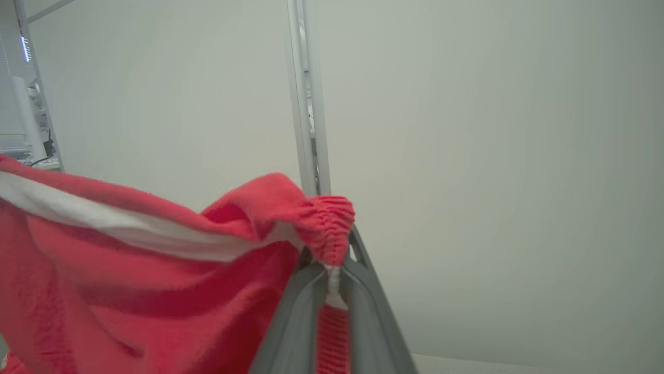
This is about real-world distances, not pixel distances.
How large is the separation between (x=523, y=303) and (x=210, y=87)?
957 mm

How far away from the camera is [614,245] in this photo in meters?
0.490

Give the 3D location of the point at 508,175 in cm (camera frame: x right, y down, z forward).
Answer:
(37.6, -6.9, 53.3)

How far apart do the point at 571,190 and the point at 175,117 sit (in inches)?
39.95

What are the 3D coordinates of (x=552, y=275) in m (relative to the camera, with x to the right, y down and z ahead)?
(0.485, 0.148, 0.542)

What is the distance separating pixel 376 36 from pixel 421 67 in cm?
12.0

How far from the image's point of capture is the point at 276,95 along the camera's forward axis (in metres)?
0.644

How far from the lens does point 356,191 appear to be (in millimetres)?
655

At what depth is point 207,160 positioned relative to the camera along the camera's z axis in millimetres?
759

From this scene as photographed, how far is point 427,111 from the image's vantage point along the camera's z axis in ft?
1.826

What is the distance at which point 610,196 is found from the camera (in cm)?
47.7

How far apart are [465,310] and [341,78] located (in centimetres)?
63.9

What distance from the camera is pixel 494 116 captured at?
51.7cm

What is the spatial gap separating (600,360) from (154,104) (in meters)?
1.350

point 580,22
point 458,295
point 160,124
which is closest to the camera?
point 580,22

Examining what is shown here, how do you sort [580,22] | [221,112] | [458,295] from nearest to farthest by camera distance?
1. [580,22]
2. [458,295]
3. [221,112]

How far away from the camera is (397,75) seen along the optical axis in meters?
0.558

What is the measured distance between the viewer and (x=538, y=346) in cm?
58.2

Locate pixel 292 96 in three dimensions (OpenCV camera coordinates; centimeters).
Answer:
(-9.5, -27.7, 63.4)

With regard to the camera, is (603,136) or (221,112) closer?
(603,136)

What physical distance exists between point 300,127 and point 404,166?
28.0cm

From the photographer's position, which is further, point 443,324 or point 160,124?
point 160,124

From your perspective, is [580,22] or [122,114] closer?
[580,22]
